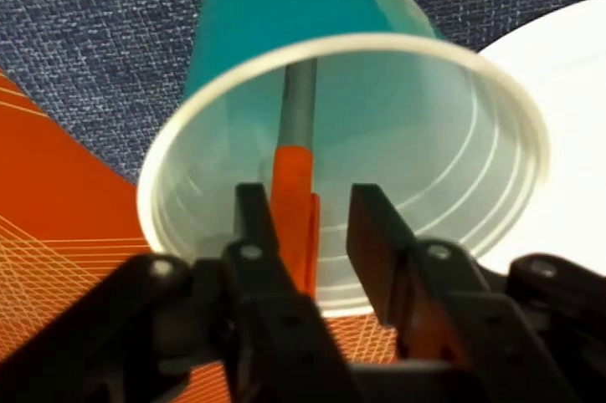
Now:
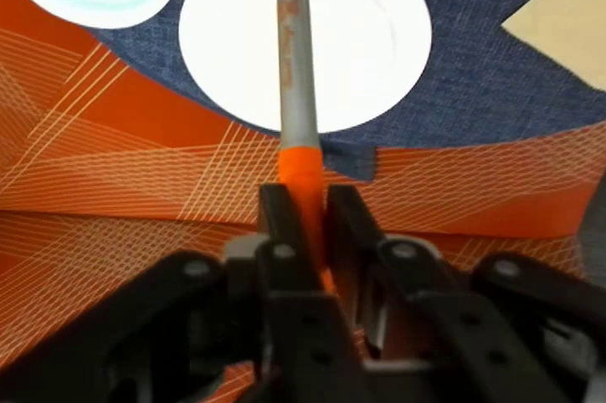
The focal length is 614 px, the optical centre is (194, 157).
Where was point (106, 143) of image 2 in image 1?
hidden
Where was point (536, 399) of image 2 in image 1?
on the gripper
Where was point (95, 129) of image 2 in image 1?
hidden
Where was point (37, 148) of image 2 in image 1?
hidden
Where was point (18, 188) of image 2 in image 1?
hidden
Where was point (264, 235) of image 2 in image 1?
on the gripper
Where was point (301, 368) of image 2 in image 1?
on the gripper
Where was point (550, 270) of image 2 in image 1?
on the gripper
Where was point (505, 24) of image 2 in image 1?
out of view
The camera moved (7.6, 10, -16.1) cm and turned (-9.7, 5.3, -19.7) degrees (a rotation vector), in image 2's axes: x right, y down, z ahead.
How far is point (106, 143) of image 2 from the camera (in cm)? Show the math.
Same point in image 1: hidden, so can't triangulate
Depth by eye ≈ 102.3 cm
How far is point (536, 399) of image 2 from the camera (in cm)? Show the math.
Same point in image 1: it moves with the camera, so can't triangulate
Depth by eye ≈ 7.8 cm
